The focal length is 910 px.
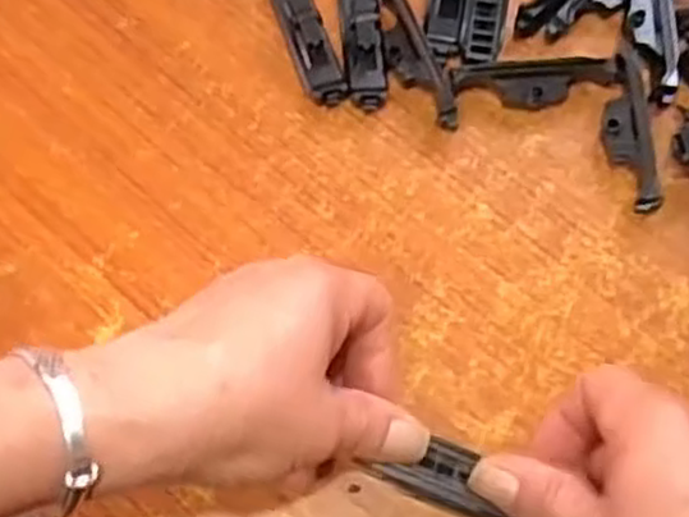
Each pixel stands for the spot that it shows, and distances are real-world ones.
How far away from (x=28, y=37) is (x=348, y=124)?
159 mm

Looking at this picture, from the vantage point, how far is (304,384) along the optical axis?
29.3 cm

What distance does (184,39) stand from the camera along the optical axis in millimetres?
434

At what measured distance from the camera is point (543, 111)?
425mm

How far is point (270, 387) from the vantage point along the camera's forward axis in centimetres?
28.1

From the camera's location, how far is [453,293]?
15.44 inches

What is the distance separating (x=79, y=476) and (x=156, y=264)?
15.4 centimetres

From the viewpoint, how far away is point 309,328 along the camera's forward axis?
0.983 ft

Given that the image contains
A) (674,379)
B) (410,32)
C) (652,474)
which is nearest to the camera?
(652,474)

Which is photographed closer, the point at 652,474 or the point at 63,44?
the point at 652,474

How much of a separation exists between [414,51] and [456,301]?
11.8 cm

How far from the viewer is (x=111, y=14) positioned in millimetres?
436

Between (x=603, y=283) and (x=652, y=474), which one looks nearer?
(x=652, y=474)

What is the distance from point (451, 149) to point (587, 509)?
177 mm

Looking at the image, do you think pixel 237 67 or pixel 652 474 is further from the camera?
pixel 237 67

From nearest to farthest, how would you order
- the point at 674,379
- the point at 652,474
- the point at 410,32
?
the point at 652,474
the point at 674,379
the point at 410,32

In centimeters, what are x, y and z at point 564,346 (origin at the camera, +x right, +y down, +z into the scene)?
(9.2, 3.6, 38.5)

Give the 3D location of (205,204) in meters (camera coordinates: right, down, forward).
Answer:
(-0.062, -0.024, 0.404)

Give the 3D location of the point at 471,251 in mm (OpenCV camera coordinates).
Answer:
(55, -3, 399)

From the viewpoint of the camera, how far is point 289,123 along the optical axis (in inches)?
16.52

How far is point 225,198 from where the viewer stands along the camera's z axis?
40.6 cm

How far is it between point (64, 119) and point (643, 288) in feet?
0.883

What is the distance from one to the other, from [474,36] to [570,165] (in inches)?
2.96
